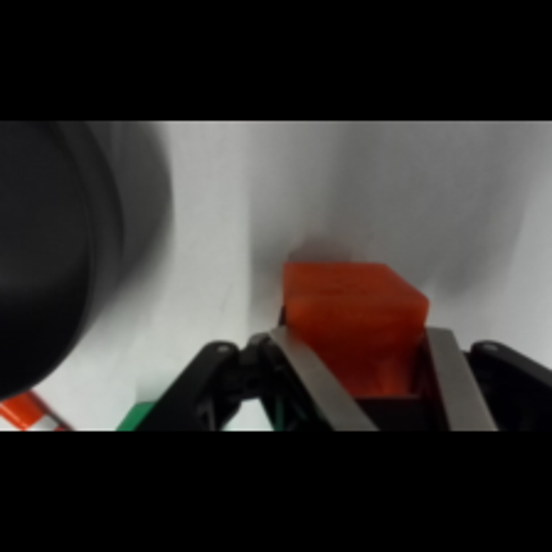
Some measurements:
Relative to the camera, the dark pan at pixel (62, 247) sits at a depth of seventeen centimetres.
The depth of the red cube at pixel (356, 314) is eleven centimetres.
The range from the camera to the spot at pixel (87, 321) is twelve centimetres.
Judging by eye, the spot at pixel (205, 161) is sixteen centimetres from the camera.
